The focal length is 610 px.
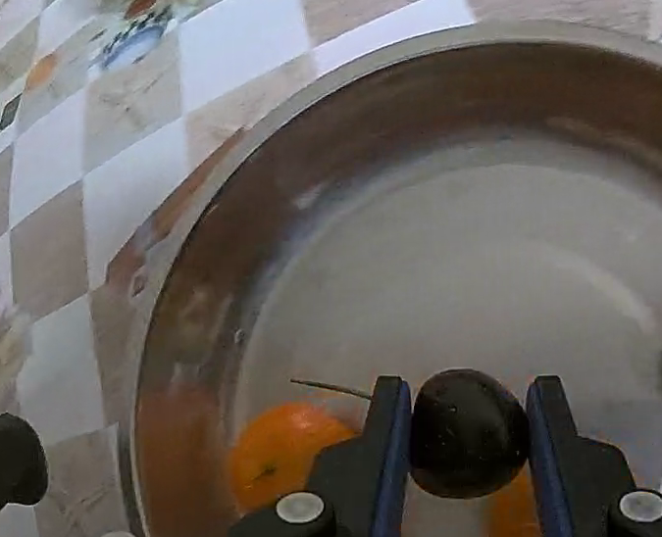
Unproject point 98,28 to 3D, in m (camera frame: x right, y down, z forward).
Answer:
(-0.149, -0.141, 0.331)

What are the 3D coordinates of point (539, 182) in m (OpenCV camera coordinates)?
(0.066, -0.027, 0.182)

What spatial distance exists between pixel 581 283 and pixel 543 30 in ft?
0.26

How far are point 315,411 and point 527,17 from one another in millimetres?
161

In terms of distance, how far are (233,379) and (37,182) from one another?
185mm

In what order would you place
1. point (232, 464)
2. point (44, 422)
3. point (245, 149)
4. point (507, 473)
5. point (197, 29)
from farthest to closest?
point (197, 29)
point (44, 422)
point (245, 149)
point (232, 464)
point (507, 473)

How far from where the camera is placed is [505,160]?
18.8 centimetres

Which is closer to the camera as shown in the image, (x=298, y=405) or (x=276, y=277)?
(x=298, y=405)

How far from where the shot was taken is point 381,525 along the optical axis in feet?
0.25

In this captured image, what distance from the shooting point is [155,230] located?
254 millimetres

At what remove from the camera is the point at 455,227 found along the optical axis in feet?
0.63

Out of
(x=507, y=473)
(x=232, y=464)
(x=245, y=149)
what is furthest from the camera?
(x=245, y=149)

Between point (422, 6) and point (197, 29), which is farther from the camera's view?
point (197, 29)

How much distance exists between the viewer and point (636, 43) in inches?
5.82

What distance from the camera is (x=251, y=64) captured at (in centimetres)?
25.8

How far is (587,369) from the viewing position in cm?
16.2

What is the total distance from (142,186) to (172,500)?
0.460 feet

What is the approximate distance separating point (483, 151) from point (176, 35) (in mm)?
184

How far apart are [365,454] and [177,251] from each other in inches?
5.03

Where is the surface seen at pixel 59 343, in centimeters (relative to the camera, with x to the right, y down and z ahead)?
(-13.2, 3.6, 26.7)

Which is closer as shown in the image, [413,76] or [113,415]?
[413,76]

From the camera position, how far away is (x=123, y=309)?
0.826ft

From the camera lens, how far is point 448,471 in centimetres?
11.3
